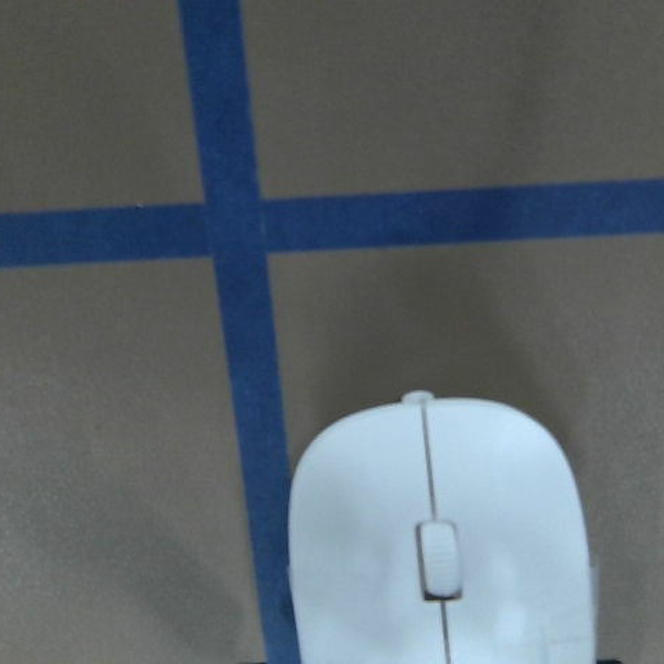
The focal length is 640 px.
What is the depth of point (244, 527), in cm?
14.2
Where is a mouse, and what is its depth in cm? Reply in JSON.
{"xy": [440, 547], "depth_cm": 12.2}
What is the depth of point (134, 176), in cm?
11.5
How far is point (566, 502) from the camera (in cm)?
12.3
